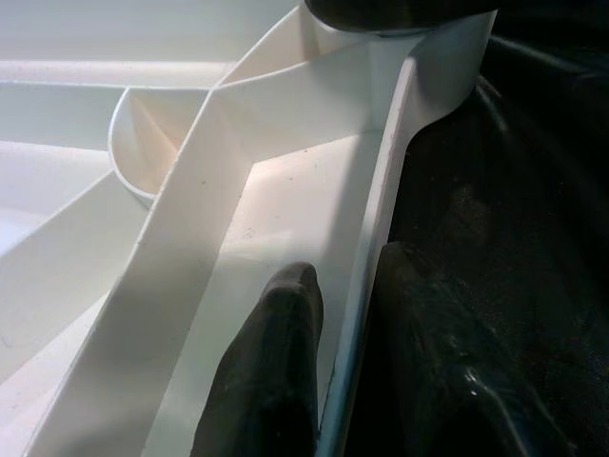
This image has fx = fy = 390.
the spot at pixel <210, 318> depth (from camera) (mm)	129
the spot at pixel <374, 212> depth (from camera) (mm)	81
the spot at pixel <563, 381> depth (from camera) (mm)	85
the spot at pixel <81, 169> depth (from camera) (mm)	186
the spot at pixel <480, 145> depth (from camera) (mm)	126
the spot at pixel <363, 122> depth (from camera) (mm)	140
